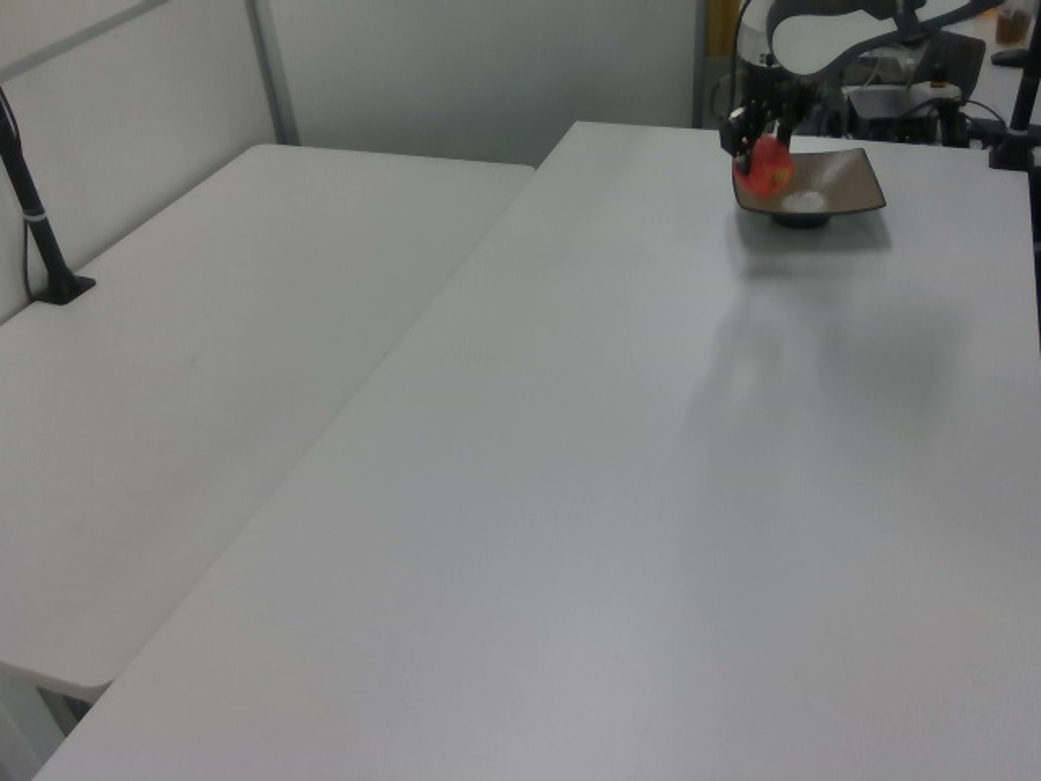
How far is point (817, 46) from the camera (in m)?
1.032
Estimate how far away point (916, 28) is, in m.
0.976
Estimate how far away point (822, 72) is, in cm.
105.8
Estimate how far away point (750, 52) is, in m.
1.196
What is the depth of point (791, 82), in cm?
122.4
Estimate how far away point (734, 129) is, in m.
1.270
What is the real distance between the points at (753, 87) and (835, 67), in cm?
19.3
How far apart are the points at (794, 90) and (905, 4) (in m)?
0.278
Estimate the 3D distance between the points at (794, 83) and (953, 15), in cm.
29.1
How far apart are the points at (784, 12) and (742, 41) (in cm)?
16.2
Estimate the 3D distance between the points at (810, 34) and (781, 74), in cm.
18.2
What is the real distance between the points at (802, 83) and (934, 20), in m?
0.332
